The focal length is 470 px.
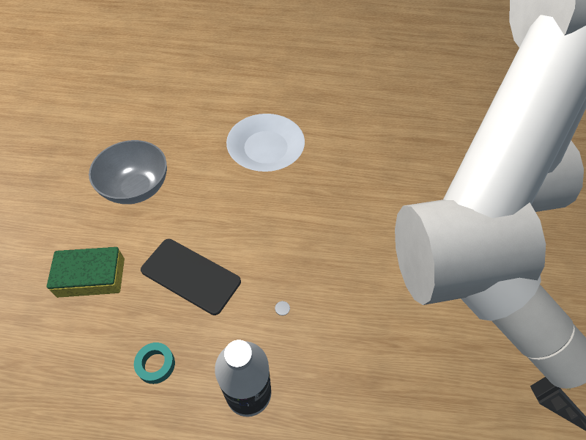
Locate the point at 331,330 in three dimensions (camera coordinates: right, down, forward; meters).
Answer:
(0.059, 0.168, 0.710)

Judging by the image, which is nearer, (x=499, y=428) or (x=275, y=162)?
(x=499, y=428)

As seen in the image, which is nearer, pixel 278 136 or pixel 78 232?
pixel 78 232

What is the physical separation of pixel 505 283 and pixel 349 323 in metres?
0.303

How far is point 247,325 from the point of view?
2.339 feet

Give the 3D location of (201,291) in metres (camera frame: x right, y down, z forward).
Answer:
(-0.144, 0.112, 0.734)

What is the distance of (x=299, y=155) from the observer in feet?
2.883

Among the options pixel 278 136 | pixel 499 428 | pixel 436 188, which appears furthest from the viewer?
pixel 278 136

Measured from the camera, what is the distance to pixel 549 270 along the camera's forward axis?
2.531 feet

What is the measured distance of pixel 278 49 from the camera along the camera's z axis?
1084 mm

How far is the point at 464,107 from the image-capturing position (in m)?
0.984

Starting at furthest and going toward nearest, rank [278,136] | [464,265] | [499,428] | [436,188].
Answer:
[278,136]
[436,188]
[499,428]
[464,265]

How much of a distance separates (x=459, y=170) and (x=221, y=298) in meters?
0.411

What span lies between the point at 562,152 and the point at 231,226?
509 mm

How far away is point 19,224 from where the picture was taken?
2.651 feet

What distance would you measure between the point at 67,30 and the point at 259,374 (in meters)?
0.989

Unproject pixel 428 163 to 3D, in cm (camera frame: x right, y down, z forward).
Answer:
(26.0, -10.9, 89.8)

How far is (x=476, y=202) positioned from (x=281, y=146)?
20.25 inches

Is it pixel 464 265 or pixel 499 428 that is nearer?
pixel 464 265

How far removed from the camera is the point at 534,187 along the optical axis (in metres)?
0.458

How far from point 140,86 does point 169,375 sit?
0.631 meters

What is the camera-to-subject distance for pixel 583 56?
444 millimetres

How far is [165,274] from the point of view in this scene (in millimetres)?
749
